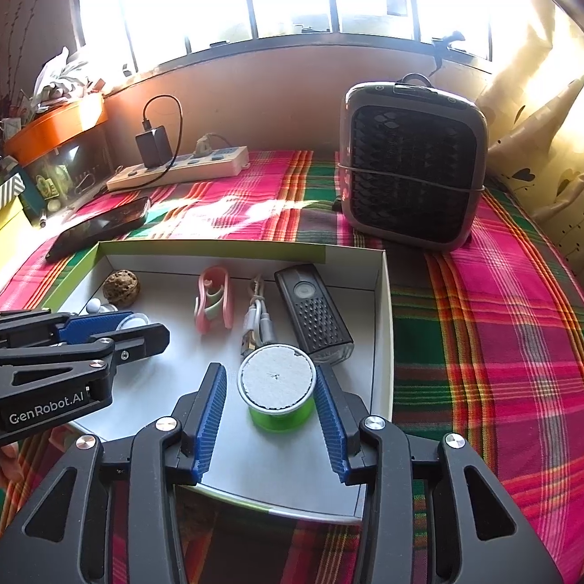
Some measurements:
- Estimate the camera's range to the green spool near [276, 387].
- 11.1 centimetres.
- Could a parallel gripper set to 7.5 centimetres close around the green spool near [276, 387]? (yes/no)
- Yes.
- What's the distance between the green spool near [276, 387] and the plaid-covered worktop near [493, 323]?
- Best guess: 16.4 centimetres.
